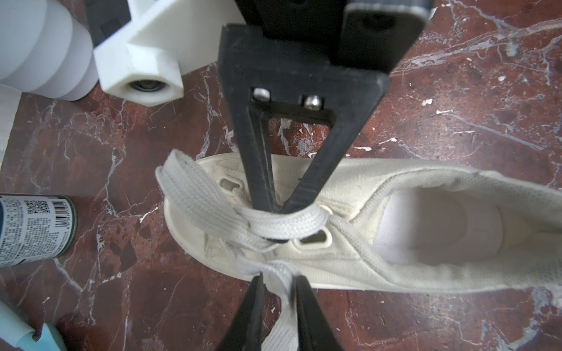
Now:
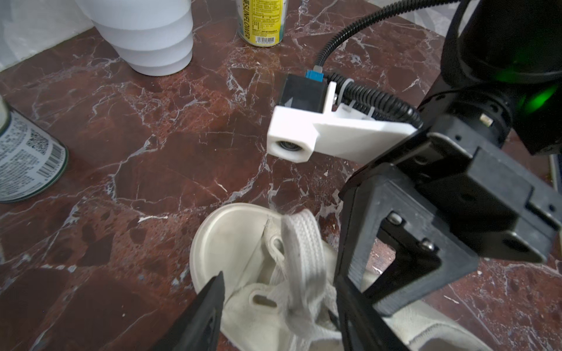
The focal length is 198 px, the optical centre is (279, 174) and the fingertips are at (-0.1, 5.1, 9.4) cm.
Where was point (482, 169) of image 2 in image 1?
out of view
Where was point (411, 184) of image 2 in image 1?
[258, 33]
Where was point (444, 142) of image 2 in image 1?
out of view
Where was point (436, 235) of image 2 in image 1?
[315, 82]
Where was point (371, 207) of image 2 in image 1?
[229, 100]
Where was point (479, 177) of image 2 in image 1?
out of view
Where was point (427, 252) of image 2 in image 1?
[321, 110]
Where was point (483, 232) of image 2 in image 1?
[342, 35]
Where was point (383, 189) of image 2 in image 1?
[227, 66]
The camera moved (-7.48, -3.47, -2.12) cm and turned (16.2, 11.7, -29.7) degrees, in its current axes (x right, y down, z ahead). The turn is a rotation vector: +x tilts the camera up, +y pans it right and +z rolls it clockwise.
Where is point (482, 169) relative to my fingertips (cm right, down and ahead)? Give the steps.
Match in image 1: out of view, so can't triangulate
Estimated depth ≈ 8.6 cm
Right of the camera = (x - centre x) × depth / focal length = (482 - 279) × 8.6 / 198 = 8.8 cm
Down from the camera = (y - centre y) × depth / focal length = (169 - 174) × 8.6 / 198 = -0.2 cm
Offset = (right, down, depth) - fingertips = (8.8, -0.2, 8.6) - (-0.1, 5.1, 9.4) = (8.9, -5.3, -0.8) cm
Between the fingers? no
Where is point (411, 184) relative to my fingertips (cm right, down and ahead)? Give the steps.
Match in image 1: (258, 33)
Lens distortion: small
With the camera's turn undone = (258, 33) rotated by (-16.2, -11.7, 29.7) degrees = (274, 100)
Parallax in x = 274 - 411 = -137 px
Pixels from centre = 274 - 279 = -5 px
Depth = (focal length × move right - pixels from centre × move ahead) / parallax = (198 × (-7.48) - (-5) × (-2.12)) / (-137) = (-1481.04 - 10.6) / (-137) = -1491.64 / (-137) = 10.9 cm
Right of the camera = (x - centre x) × depth / focal length = (411 - 279) × 10.9 / 198 = 7.3 cm
Down from the camera = (y - centre y) × depth / focal length = (184 - 174) × 10.9 / 198 = 0.6 cm
Offset = (right, down, depth) - fingertips = (7.3, 0.6, 10.9) - (-0.1, 5.1, 9.4) = (7.4, -4.5, 1.5) cm
Between the fingers? no
